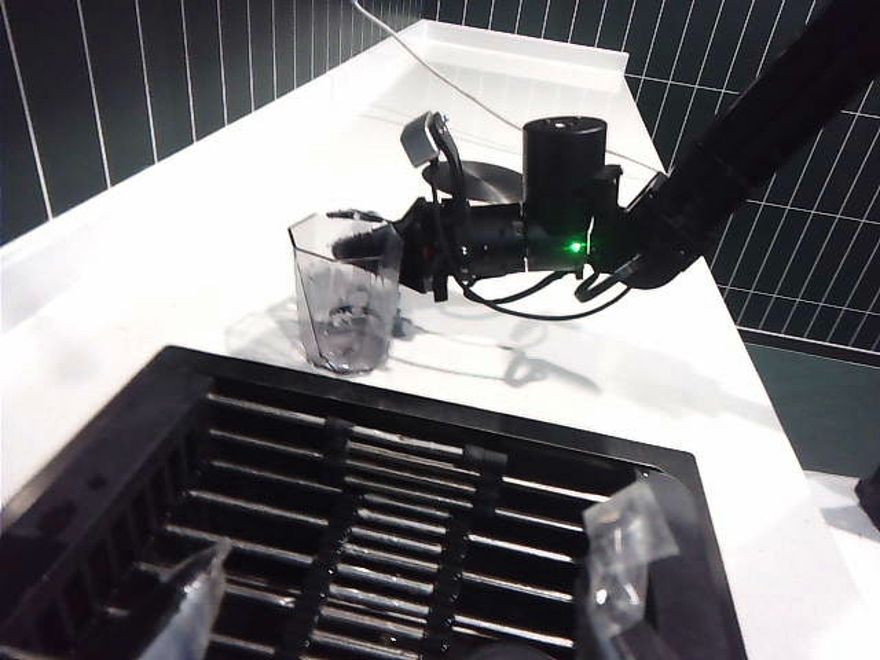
### How far are the fingers' ends from the dark slatted rack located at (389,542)? Use a full sentence.
The gap from the gripper tips to the dark slatted rack is around 35.3 cm.

